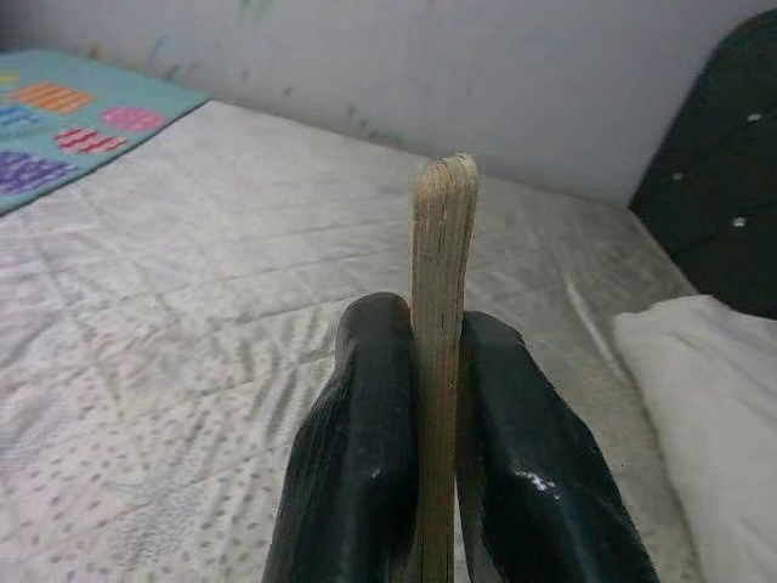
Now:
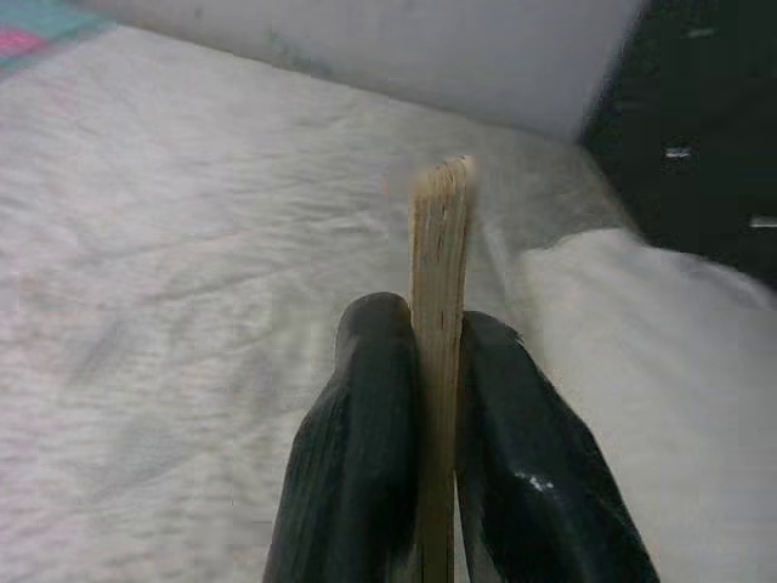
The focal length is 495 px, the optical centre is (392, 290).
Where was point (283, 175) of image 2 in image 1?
[387, 241]
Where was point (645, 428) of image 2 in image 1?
out of view
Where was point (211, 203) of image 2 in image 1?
[336, 267]
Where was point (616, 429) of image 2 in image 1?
[759, 479]
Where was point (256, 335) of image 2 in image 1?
hidden
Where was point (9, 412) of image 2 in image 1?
[230, 455]
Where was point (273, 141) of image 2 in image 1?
[371, 209]
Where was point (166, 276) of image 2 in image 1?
[318, 335]
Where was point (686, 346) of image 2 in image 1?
out of view
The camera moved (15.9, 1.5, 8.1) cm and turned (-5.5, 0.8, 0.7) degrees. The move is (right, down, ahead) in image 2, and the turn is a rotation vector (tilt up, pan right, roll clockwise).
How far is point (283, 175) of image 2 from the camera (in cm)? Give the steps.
In image 1: (387, 241)
Lens distortion: small
Corrected for the turn = (387, 241) rotated by (5.5, -0.8, -0.7) degrees = (379, 192)
Parallax in x = 379 - 283 = 96 px
Pixels from centre = 379 - 392 = -13 px
Depth = (focal length × move right - pixels from centre × move ahead) / parallax = (495 × 15.9 - (-13) × 8.1) / 96 = (7870.5 - (-105.3)) / 96 = 7975.8 / 96 = 83.1 cm
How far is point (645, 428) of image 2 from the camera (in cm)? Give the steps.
In image 1: out of view, so can't triangulate
Estimated depth ≈ 40.2 cm
